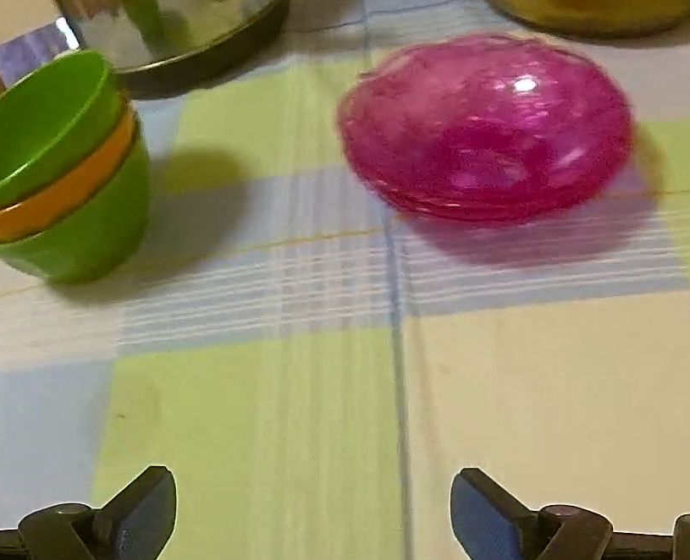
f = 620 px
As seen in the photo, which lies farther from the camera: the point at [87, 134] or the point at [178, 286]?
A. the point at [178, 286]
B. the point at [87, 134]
A
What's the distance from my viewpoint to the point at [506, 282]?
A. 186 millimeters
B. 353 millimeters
B
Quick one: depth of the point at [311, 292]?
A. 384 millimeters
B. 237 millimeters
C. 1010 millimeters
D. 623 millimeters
A
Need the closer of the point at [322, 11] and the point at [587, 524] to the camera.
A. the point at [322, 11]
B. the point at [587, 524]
B
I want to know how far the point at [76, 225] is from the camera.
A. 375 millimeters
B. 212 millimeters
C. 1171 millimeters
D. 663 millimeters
A
